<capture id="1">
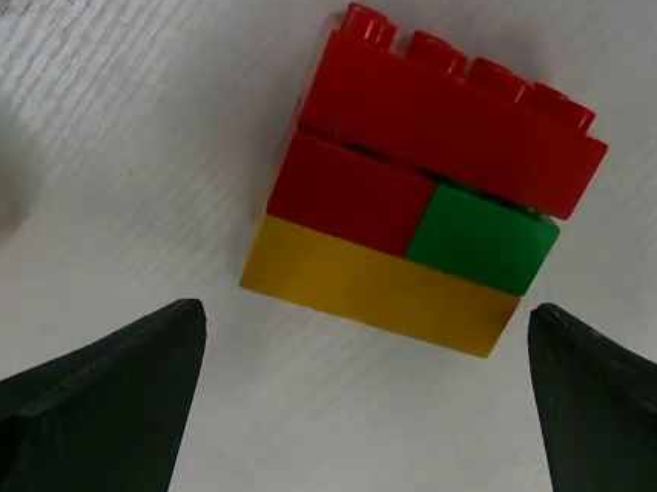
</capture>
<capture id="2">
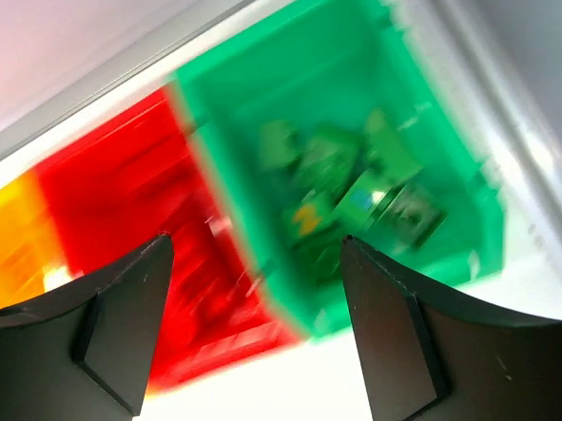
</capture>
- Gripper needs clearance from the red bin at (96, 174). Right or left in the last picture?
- Right.
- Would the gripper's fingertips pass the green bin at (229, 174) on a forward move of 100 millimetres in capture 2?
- Yes.
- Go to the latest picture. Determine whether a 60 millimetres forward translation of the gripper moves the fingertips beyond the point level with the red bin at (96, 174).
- No.
